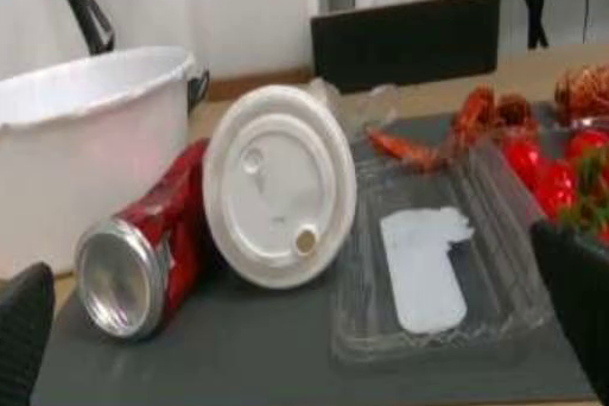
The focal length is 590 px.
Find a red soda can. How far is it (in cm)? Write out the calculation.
Location: (144, 257)
Opposite edges: (129, 205), (195, 284)
Span in pixels = √((195 - 129)² + (284 - 205)²) = 103 px
Actual span ≈ 5.7 cm
Depth = focal length · actual span / span in pixels = 590 · 5.7 / 103 = 32.7 cm
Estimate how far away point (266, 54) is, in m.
0.816
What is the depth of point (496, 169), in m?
0.372
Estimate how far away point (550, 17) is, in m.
2.692
